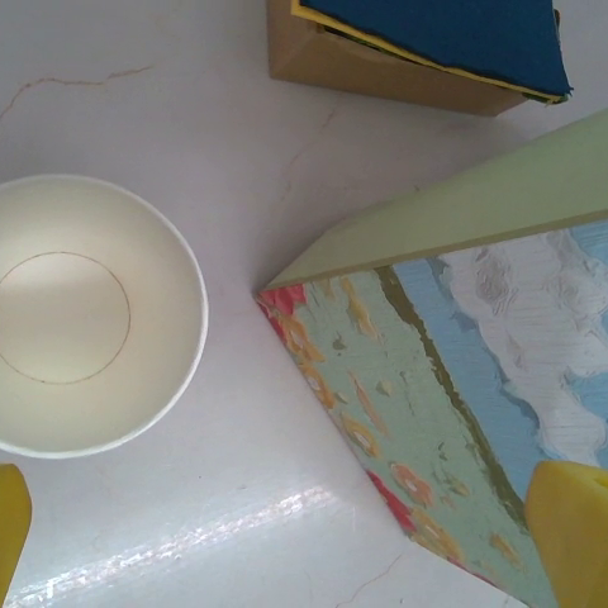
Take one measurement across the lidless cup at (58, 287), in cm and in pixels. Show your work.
True size ≈ 8.7 cm
Edge pixels: (58, 175), (58, 457)
Size in the image = 457 - 175 = 282 px
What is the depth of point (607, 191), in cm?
12.6
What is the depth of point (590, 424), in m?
0.158
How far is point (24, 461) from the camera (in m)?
0.253
